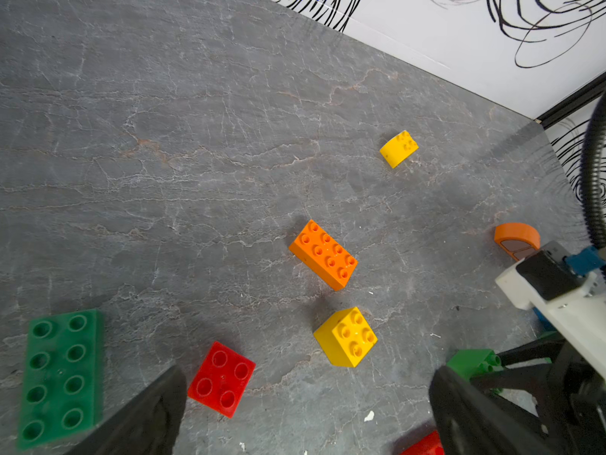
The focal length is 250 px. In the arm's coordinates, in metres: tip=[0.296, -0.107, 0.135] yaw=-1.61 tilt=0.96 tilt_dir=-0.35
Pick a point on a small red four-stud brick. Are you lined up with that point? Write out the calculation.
Small red four-stud brick: pixel (222, 378)
Where the gripper would land if it went straight down: (256, 365)
Offset right in the picture ≈ -0.021 m
Offset up in the picture ≈ -0.007 m
Picture right, in the arm's axes = (cos(yaw), sin(yaw)) = (cos(-1.61), sin(-1.61)) = (-0.039, -0.999)
Picture up, in the arm's axes = (-sin(yaw), cos(yaw)) = (0.999, -0.039)
Move = offset right × picture right + offset up × picture up = -0.021 × (-0.039, -0.999) + (-0.007) × (0.999, -0.039) = (-0.006, 0.021) m
New position = tip + move = (0.296, -0.107) + (-0.006, 0.021) = (0.290, -0.086) m
Distance to move = √((-0.006)² + 0.021²) = 0.022 m
Lined up (within 0.02 m)? 0.022 ≥ 0.02, so no
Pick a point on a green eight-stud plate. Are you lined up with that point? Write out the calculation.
Green eight-stud plate: pixel (61, 374)
Where the gripper would land if it went straight down: (256, 365)
Offset right in the picture ≈ -0.108 m
Offset up in the picture ≈ -0.003 m
Picture right, in the arm's axes = (cos(yaw), sin(yaw)) = (cos(-1.61), sin(-1.61)) = (-0.039, -0.999)
Picture up, in the arm's axes = (-sin(yaw), cos(yaw)) = (0.999, -0.039)
Move = offset right × picture right + offset up × picture up = -0.108 × (-0.039, -0.999) + (-0.003) × (0.999, -0.039) = (0.001, 0.108) m
New position = tip + move = (0.296, -0.107) + (0.001, 0.108) = (0.297, 0.001) m
Distance to move = √(0.001² + 0.108²) = 0.108 m
Lined up (within 0.02 m)? 0.108 ≥ 0.02, so no
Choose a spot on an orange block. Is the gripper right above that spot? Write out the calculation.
Orange block: pixel (323, 254)
Where the gripper would land if it went straight down: (256, 365)
Offset right in the picture ≈ 0.061 m
Offset up in the picture ≈ 0.086 m
Picture right, in the arm's axes = (cos(yaw), sin(yaw)) = (cos(-1.61), sin(-1.61)) = (-0.039, -0.999)
Picture up, in the arm's axes = (-sin(yaw), cos(yaw)) = (0.999, -0.039)
Move = offset right × picture right + offset up × picture up = 0.061 × (-0.039, -0.999) + 0.086 × (0.999, -0.039) = (0.084, -0.064) m
New position = tip + move = (0.296, -0.107) + (0.084, -0.064) = (0.380, -0.171) m
Distance to move = √(0.084² + (-0.064)²) = 0.106 m
Lined up (within 0.02 m)? 0.106 ≥ 0.02, so no
